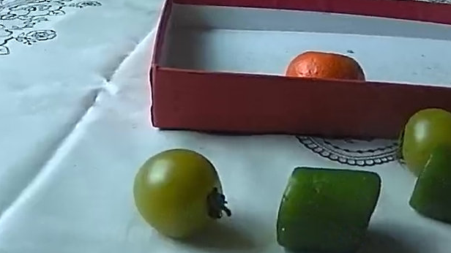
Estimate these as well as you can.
<question>Pulling the red tray @ (332,111) to centre it in the picture: is the trailing edge its left or right side?</question>
<answer>Right</answer>
<question>A person faces the camera. To push the cut green chunk toward the green tomato @ (178,193), which way should they slide it, their right or left?</question>
<answer>Right</answer>
<question>If a reach ended at the cut green chunk instead of the green tomato @ (178,193), which way must the arm go to fix it, right or left?</question>
<answer>Left</answer>
<question>If I pad the canvas so the red tray @ (332,111) ends up centred, which side needs the extra padding, left or right?</question>
<answer>Right</answer>
